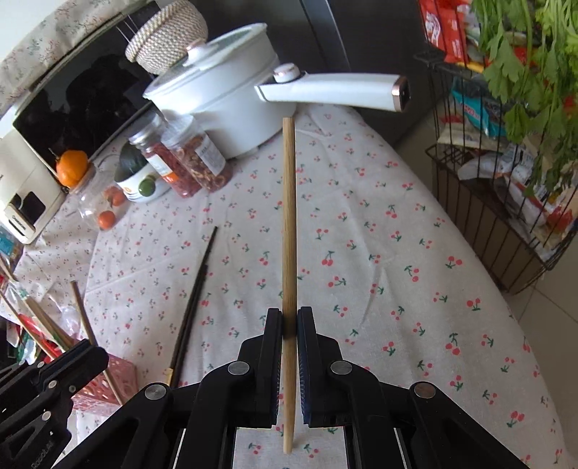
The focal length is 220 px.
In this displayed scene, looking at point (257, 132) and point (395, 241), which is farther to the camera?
point (257, 132)

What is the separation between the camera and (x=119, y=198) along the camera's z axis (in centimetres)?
52.1

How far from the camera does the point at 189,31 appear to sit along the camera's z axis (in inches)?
13.77

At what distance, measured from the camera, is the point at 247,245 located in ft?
1.07

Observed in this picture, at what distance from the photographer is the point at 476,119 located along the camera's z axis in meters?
0.26

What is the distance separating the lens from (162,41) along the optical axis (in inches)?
13.20

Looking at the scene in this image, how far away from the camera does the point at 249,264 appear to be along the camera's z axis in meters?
0.31

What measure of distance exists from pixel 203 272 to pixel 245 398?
0.914 feet

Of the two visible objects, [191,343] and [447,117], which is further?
[447,117]

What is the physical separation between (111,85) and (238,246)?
54.2 cm

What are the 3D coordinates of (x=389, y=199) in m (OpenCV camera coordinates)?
(0.114, -0.049, 0.284)

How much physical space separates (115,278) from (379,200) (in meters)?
0.44

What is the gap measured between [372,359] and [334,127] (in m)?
0.34

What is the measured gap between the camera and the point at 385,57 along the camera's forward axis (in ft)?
1.71

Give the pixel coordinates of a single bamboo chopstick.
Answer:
[289, 216]

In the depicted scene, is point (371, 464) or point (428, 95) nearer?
point (371, 464)

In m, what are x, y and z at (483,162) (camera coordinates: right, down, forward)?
(0.290, -0.121, 0.308)

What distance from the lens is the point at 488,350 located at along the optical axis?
0.16 m
